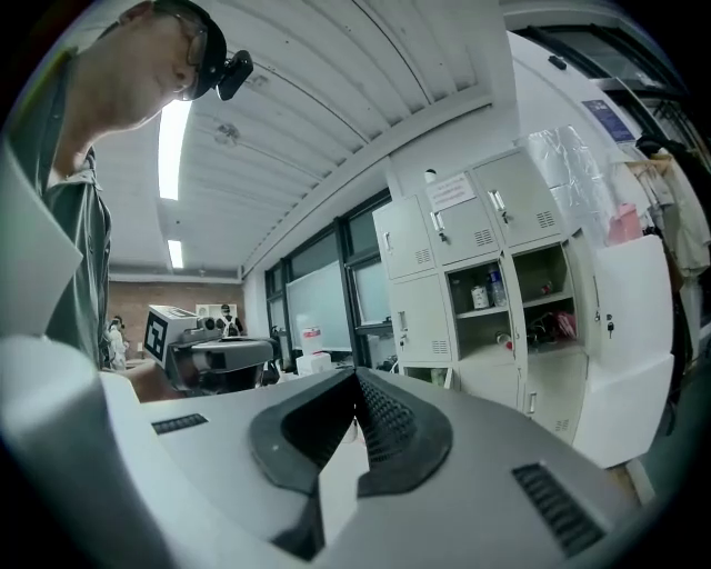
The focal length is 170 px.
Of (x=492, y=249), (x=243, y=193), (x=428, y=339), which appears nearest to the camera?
(x=492, y=249)

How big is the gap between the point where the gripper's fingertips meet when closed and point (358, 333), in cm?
189.8

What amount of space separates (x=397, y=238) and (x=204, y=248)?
12.148ft

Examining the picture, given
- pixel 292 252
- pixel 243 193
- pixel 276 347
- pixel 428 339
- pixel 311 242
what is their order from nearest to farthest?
pixel 276 347
pixel 428 339
pixel 243 193
pixel 311 242
pixel 292 252

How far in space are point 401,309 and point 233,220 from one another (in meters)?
2.758

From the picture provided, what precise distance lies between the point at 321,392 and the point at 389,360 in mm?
1961

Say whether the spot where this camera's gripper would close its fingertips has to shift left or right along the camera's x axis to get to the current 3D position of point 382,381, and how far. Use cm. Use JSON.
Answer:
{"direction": "right", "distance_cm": 2.2}

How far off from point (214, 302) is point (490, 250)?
197.01 inches

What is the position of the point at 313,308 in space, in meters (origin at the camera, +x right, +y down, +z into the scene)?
(-0.663, 0.369, 2.575)

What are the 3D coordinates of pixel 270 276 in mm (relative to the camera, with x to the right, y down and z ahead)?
(-2046, -208, 3762)

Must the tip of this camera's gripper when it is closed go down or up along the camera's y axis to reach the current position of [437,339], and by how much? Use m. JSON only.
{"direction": "down", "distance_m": 0.204}

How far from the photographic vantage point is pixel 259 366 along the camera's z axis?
20.6 centimetres

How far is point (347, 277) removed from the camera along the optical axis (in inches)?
79.43

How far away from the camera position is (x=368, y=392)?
0.295 ft

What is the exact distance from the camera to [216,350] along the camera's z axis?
0.499ft

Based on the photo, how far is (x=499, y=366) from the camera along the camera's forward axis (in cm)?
53.4

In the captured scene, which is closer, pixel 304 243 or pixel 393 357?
pixel 393 357

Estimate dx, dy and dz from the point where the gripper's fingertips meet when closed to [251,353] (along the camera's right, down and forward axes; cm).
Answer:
(-11.6, 2.8, 6.5)

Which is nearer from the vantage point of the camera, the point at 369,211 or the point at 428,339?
the point at 428,339

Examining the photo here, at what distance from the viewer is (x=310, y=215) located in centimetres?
214.4

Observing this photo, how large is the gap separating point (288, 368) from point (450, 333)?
296.3cm

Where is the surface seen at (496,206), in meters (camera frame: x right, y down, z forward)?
(0.602, -0.339, 0.561)

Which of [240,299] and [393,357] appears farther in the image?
[240,299]

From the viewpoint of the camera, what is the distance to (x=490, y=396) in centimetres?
53.7

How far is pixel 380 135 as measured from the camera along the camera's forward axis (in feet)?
4.399

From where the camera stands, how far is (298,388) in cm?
7.8

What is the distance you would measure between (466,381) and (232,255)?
14.119ft
